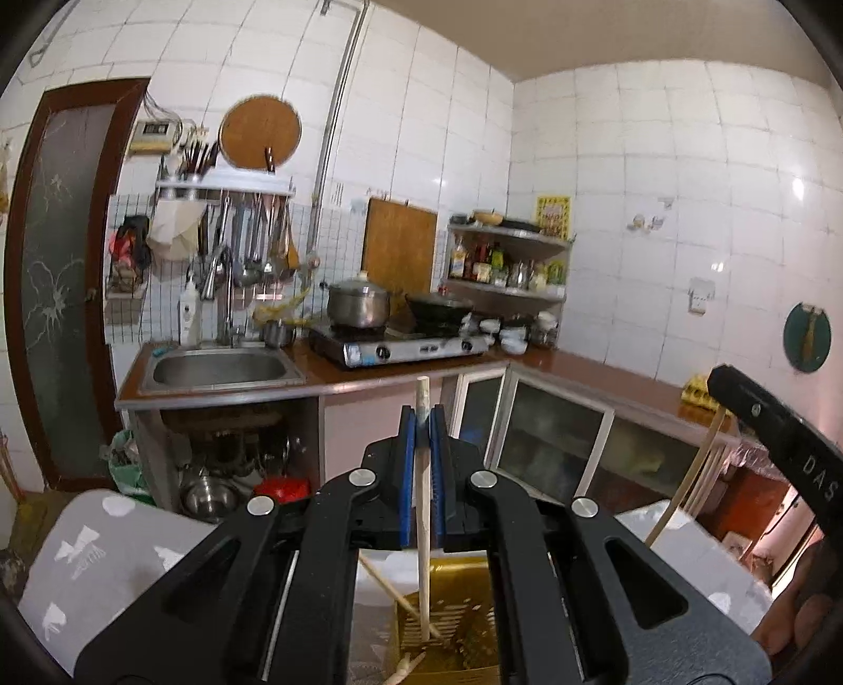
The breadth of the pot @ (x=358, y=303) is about 22.9 cm.
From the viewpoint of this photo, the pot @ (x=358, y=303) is 116.5 cm away.
